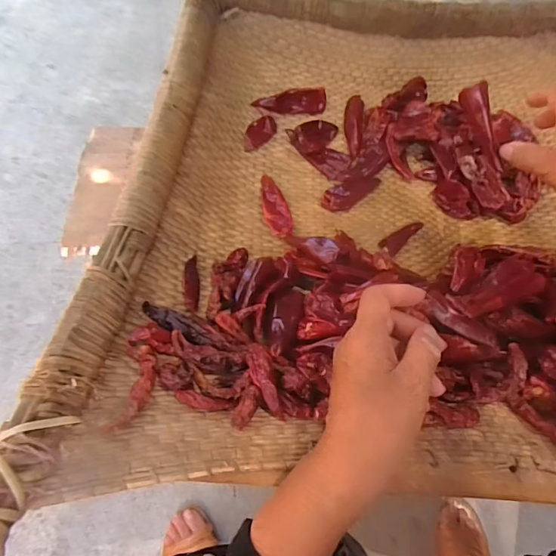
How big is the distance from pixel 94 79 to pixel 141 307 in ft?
4.283

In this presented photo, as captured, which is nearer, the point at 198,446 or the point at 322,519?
the point at 322,519

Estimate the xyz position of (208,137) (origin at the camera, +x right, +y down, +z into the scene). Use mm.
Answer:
(-81, -164, 503)

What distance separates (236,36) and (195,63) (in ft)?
0.390

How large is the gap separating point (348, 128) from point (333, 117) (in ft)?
0.126

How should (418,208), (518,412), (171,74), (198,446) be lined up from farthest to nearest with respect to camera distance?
(418,208) > (171,74) > (518,412) > (198,446)

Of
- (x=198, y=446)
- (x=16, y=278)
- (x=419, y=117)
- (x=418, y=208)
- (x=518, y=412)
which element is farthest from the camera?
(x=16, y=278)

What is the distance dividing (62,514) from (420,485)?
2.127ft

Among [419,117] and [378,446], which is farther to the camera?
[419,117]

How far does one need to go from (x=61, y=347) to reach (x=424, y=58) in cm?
60.2

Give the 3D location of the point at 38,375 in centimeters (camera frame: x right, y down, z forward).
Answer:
(-15.7, 6.4, 28.3)

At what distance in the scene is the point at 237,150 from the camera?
0.541 meters

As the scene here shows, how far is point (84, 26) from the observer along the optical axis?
1.567 m

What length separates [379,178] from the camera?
1.799 feet

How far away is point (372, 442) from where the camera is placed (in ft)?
0.790

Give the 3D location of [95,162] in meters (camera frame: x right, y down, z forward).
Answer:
(-0.230, -0.145, 0.541)

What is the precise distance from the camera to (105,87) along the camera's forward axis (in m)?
1.374

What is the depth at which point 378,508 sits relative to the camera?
0.725 meters

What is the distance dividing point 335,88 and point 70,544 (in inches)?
32.08

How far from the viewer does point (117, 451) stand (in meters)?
0.285

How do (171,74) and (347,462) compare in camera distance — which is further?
(171,74)

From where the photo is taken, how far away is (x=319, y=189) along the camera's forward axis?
1.760 ft

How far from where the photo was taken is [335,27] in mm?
580
